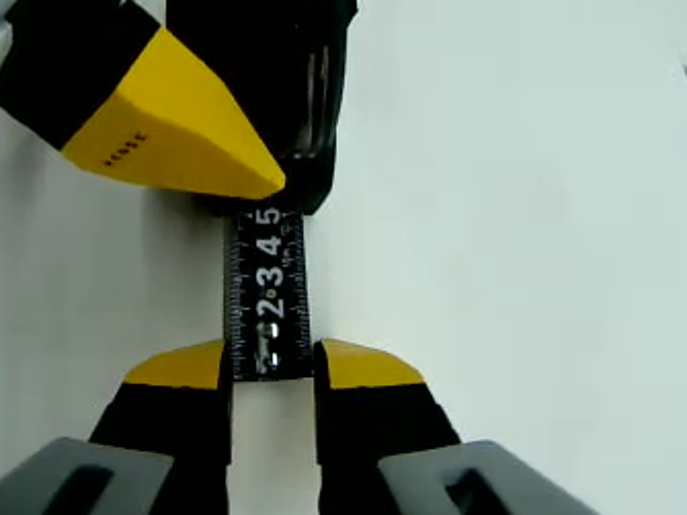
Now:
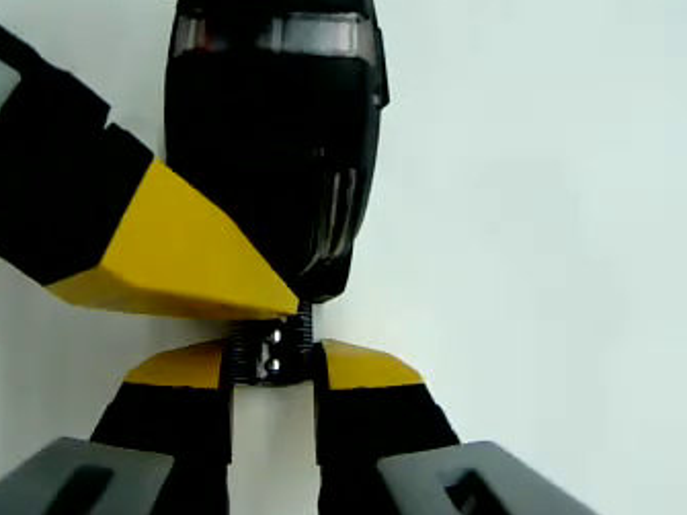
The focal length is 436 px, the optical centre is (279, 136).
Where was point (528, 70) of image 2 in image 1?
[501, 29]
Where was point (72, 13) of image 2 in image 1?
out of view
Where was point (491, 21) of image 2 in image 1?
out of view
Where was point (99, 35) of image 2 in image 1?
out of view
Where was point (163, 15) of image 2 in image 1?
out of view
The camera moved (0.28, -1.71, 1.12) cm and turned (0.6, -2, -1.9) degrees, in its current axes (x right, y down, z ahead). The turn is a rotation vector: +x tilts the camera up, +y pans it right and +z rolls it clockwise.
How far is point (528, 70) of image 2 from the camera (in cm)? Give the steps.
Same point in image 1: (501, 29)
Lens distortion: too large to triangulate
Depth by eye ≈ 18.1 cm
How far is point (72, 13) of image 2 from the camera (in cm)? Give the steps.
Same point in image 1: out of view, so can't triangulate
Depth by eye ≈ 19.7 cm
